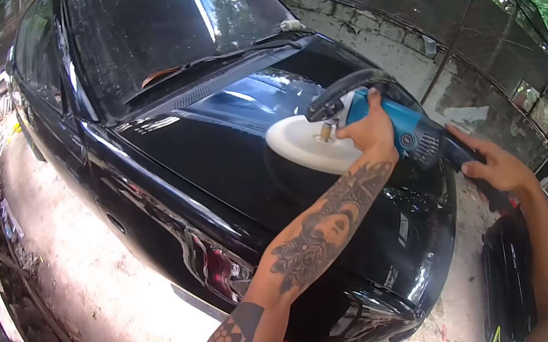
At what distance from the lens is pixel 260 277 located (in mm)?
255

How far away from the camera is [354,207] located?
274mm

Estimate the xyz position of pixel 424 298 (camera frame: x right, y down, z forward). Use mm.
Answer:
(418, 351, 454)

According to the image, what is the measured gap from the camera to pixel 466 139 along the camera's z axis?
250mm

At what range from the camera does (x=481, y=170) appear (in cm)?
22.1

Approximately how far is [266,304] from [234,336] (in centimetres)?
5.3

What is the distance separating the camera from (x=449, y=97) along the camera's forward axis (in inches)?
74.13

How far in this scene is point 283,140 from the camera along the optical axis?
1.411 ft

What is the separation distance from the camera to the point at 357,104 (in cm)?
35.3

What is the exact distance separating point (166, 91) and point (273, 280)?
1.680 feet

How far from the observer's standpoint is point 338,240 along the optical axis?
269 mm

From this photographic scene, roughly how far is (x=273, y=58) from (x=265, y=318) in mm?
806

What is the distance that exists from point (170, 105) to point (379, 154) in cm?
46.8

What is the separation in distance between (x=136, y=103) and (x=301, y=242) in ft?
1.642

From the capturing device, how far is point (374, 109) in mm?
313

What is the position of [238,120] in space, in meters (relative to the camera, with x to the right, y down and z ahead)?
(-0.079, -0.114, 0.496)

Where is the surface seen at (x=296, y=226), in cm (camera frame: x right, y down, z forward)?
(2.8, 7.0, 27.9)
